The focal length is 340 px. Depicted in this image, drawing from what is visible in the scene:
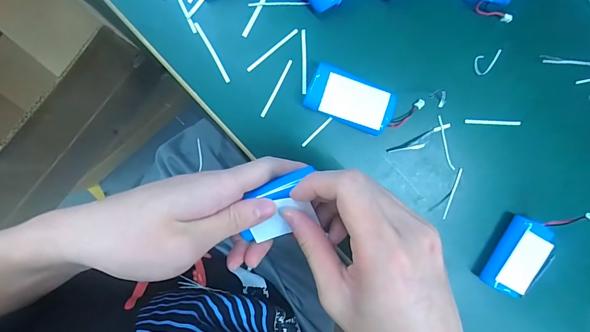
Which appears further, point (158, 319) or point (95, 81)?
point (95, 81)

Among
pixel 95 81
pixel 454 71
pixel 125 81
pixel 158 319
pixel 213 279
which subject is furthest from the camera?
pixel 125 81

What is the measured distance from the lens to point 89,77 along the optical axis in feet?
1.371

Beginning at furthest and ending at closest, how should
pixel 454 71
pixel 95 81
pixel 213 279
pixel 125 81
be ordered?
pixel 125 81 > pixel 95 81 > pixel 213 279 > pixel 454 71

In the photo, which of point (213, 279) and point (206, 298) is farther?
point (213, 279)

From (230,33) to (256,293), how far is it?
0.270 metres

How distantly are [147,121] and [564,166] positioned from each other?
2.506ft

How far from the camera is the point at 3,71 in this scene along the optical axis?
1.797ft

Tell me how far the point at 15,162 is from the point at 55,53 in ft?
0.478

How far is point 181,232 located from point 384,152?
0.585ft

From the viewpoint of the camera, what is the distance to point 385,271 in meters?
0.170

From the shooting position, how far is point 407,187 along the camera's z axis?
29.8cm

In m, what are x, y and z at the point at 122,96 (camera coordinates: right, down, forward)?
(-0.265, -0.107, 0.520)

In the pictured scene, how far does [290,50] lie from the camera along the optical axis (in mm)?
273

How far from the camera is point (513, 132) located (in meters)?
0.304

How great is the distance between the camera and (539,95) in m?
0.302

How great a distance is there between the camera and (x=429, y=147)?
29.3 cm

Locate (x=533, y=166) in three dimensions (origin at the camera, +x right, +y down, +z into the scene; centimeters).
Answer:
(21.9, 0.1, 31.2)

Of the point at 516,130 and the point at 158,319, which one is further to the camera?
the point at 516,130

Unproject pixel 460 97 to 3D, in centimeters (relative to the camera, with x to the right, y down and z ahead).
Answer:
(14.2, -5.9, 29.2)

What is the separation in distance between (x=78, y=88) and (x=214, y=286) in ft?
0.955

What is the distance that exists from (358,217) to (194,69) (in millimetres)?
179

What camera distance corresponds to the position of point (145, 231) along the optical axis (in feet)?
0.633
